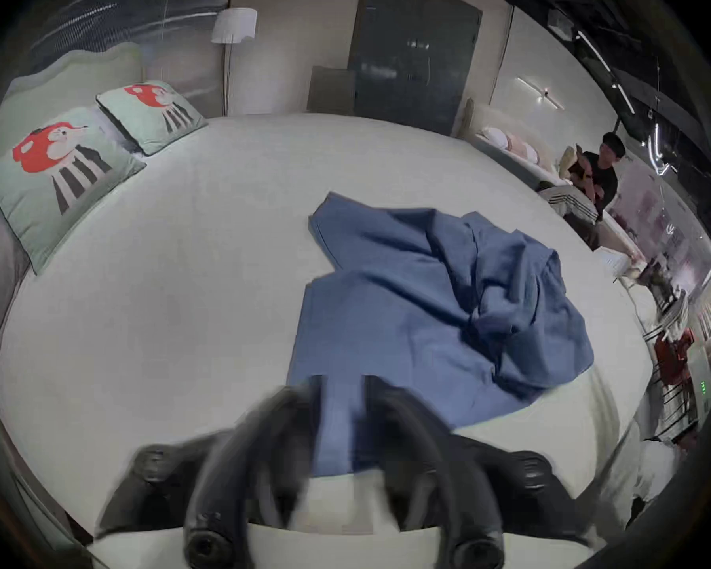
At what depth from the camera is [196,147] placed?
0.47 metres

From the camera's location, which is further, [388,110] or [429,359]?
[388,110]

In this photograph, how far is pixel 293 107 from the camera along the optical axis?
191.6 cm

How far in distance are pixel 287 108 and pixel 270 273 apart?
8.711 ft

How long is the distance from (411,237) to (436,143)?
2.725 feet

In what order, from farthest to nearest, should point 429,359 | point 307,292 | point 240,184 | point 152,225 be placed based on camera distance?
1. point 240,184
2. point 152,225
3. point 307,292
4. point 429,359

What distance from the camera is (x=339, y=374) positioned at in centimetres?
15.4

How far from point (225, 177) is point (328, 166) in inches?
8.03

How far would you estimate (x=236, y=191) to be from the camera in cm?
31.0

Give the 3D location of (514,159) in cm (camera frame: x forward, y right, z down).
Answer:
(162.6, 156.1, -121.1)

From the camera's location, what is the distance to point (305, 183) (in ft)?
1.15

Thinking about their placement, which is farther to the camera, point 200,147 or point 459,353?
point 200,147

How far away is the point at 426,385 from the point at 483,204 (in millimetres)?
434

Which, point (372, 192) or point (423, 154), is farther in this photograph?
point (423, 154)

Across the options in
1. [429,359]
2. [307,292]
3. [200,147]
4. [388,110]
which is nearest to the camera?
[429,359]

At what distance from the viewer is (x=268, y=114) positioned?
2.846 feet

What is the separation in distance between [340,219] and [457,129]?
3.20m

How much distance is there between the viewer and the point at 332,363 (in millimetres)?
161

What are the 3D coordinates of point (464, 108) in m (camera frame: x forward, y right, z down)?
(2.103, 1.432, -2.263)

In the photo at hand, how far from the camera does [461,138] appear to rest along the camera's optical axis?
2.36 meters

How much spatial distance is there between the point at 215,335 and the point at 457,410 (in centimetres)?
20.5

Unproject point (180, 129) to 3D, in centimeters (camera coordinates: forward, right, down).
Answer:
(54.4, -66.0, -59.3)

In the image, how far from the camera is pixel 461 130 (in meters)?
2.30
